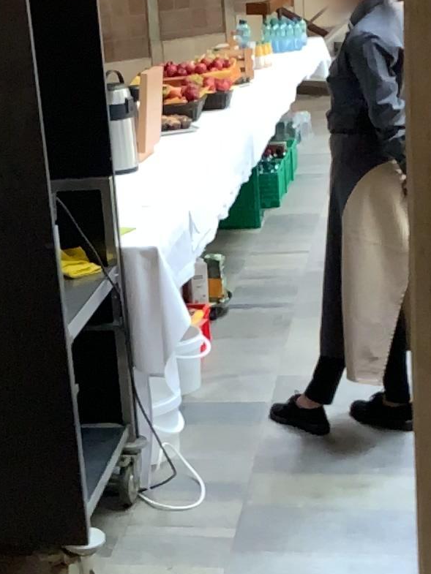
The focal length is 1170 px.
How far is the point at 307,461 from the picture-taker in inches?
140

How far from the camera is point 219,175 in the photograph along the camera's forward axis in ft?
14.0

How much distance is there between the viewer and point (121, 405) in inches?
131

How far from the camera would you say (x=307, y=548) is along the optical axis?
306 cm

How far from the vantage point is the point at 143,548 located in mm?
3091

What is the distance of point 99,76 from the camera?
9.90ft

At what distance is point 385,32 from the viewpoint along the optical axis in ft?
10.6

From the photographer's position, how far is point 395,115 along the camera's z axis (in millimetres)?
3295

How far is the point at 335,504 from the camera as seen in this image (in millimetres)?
3289
